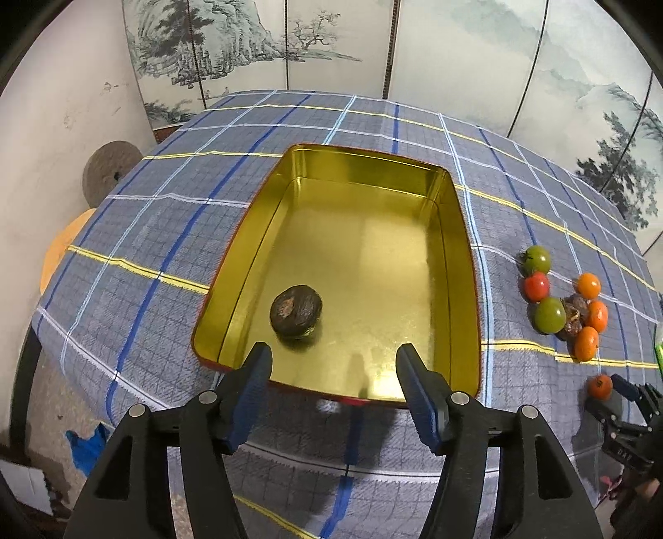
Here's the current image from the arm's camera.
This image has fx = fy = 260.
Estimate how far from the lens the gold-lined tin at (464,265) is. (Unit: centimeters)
Approximately 18.1 cm.
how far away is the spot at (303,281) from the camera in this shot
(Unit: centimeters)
Approximately 21.2 cm.
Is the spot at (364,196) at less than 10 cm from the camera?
Nope.
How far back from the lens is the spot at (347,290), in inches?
Approximately 8.3 in.
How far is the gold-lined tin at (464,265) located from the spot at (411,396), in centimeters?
Approximately 13.2 cm.
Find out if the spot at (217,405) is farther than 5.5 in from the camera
Nope.
